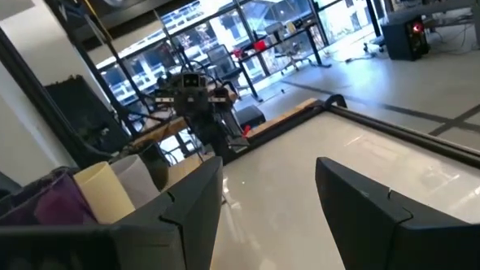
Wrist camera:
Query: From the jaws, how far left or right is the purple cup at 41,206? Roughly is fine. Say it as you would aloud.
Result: eighteen centimetres to the left
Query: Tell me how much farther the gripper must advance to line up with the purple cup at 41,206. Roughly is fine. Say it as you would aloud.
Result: eight centimetres
